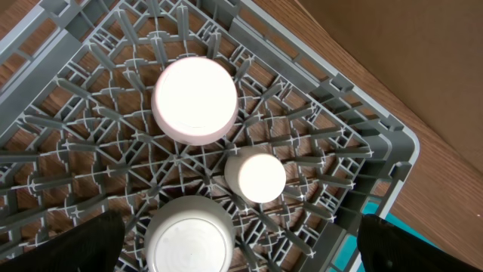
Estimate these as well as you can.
(1) Tell me the sideways distance I'd have to cover to line up with the upturned pink dish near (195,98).
Options: right: 5.7 cm | left: 5.7 cm
Solution: left: 5.7 cm
(2) would 10 cm of forward travel leave the gripper short of the upturned pink dish
Options: No | Yes
Solution: Yes
